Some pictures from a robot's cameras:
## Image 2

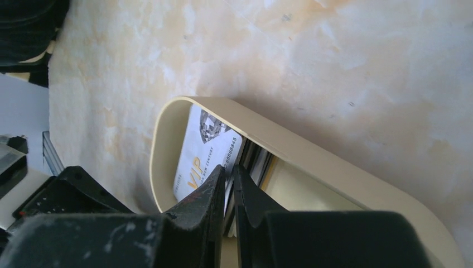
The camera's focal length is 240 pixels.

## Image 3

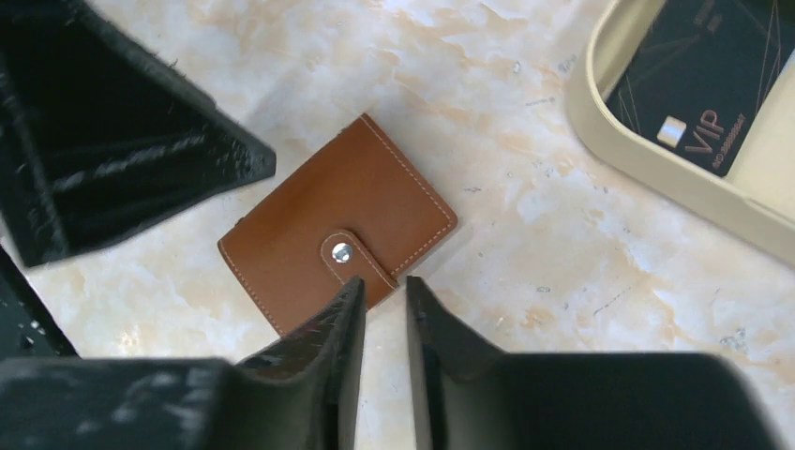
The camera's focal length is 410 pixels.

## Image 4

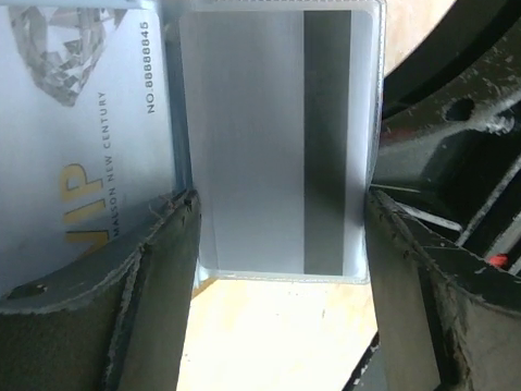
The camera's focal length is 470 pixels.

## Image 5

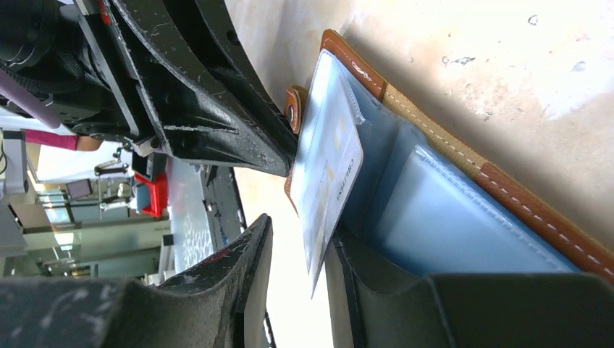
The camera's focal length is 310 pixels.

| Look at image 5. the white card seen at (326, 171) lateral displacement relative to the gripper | Right 12 mm |
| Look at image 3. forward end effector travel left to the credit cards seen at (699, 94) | 74 mm |
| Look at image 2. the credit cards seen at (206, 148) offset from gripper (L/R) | Left 16 mm |
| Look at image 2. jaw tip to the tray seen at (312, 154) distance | 51 mm |
